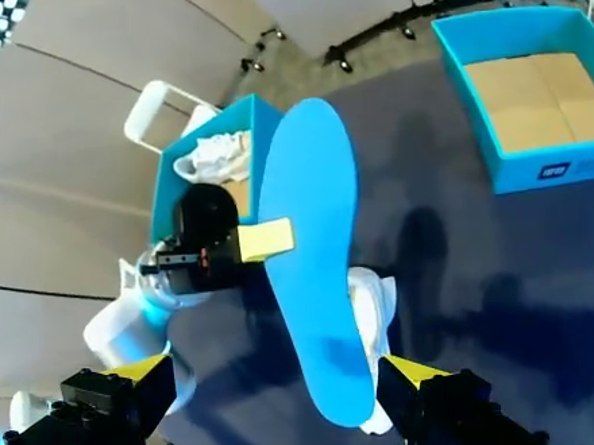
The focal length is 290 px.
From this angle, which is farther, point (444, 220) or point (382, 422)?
point (444, 220)

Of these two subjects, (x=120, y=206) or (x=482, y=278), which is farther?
(x=120, y=206)

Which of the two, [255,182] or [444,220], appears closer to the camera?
[444,220]

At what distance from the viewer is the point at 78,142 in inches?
53.15

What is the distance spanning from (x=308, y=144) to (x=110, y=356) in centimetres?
35.1

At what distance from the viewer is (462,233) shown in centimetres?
42.4

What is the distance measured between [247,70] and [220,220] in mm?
2388

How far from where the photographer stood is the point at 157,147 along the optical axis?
1.784 meters

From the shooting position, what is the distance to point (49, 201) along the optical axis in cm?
121.4

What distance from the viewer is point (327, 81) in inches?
67.18

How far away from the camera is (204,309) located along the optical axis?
714 millimetres

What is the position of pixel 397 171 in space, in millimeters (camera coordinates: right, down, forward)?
(192, -99, 515)

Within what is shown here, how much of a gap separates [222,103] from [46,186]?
151.4cm

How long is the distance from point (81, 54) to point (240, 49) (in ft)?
4.297

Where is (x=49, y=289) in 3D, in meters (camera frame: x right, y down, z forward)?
(-1.318, 0.313, 1.057)

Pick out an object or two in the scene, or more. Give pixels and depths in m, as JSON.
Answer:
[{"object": "blue insole", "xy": [312, 235], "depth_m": 0.187}, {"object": "shoe", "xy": [373, 304], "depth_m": 0.395}]

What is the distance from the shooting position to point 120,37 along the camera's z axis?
1343 mm

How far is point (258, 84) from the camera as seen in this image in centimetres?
209.5
